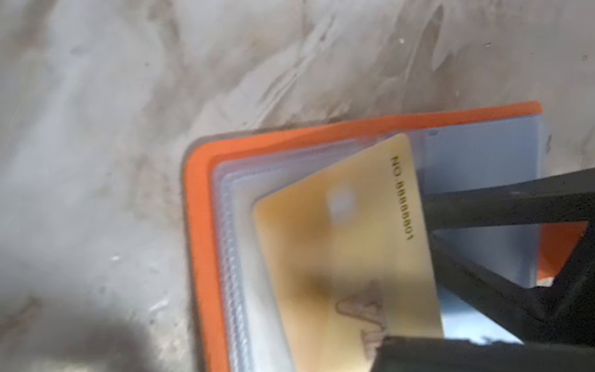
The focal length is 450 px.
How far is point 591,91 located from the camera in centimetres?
29.1

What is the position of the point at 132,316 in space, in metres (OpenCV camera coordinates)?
(-0.038, 0.028, 0.097)

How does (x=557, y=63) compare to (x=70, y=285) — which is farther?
(x=557, y=63)

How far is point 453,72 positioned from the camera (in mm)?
181

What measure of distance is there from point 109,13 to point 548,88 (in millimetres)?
227

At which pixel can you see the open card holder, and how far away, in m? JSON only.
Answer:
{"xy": [199, 228], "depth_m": 0.106}

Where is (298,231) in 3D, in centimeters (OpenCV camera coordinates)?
(-0.1, 1.1, 11.8)

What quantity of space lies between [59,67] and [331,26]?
77 millimetres

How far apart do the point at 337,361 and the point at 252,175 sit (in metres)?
0.06

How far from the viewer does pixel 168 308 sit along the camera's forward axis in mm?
103

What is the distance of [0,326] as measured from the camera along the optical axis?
7.8cm

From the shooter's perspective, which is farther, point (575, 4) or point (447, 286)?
point (575, 4)

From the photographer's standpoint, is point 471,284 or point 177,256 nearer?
point 177,256

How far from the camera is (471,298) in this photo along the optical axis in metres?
0.15

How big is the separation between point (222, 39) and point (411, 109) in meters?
0.08

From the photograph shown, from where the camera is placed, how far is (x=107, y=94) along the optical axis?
0.09 m

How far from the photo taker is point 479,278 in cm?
15.2

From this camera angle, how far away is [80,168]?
0.09 metres
